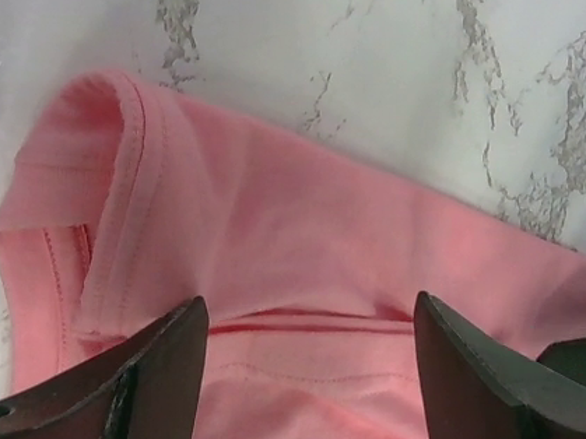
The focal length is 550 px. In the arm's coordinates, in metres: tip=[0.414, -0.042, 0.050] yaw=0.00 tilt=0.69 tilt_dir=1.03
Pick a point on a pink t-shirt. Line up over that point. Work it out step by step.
Pink t-shirt: pixel (153, 197)
Spot straight below the gripper: (284, 285)
Offset right in the picture ≈ -0.037 m
Offset up in the picture ≈ 0.032 m
Picture right, in the arm's axes = (cos(yaw), sin(yaw)) = (cos(0.00), sin(0.00)) = (1.000, 0.000)
Picture up, in the arm's axes = (-sin(yaw), cos(yaw)) = (0.000, 1.000)
Move = offset right * picture right + offset up * picture up = -0.037 * (1.000, 0.000) + 0.032 * (0.000, 1.000) = (-0.037, 0.032) m
Target = tip + move = (0.414, -0.042) + (-0.037, 0.032) = (0.377, -0.010) m
Distance to move = sqrt((-0.037)^2 + 0.032^2) = 0.049 m
Lined up to begin with (within 0.02 m)? 0.049 >= 0.02, so no
